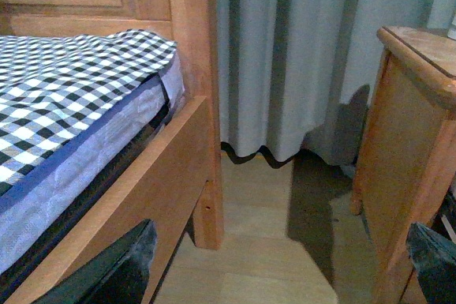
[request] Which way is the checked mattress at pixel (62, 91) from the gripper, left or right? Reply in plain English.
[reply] Compared with the jaws, the checked mattress at pixel (62, 91) is off to the left.
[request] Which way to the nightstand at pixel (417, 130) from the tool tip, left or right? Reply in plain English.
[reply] Relative to the end effector, the nightstand at pixel (417, 130) falls on the right.
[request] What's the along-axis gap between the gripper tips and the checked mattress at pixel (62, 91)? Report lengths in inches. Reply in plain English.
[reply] Depth-wise, along the approach, the checked mattress at pixel (62, 91) lies in front of the fingers by 8.0in.
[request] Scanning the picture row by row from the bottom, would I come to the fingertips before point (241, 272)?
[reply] No.
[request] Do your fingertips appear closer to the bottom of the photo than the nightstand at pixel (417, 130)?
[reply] Yes.
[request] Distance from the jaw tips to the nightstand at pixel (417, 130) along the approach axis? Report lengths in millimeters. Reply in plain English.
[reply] The along-axis distance from the fingertips to the nightstand at pixel (417, 130) works out to 335mm.
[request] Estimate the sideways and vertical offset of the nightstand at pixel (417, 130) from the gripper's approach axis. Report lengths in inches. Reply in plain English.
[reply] The sideways and vertical offset from the gripper's axis to the nightstand at pixel (417, 130) is 9.0in right and 4.3in down.
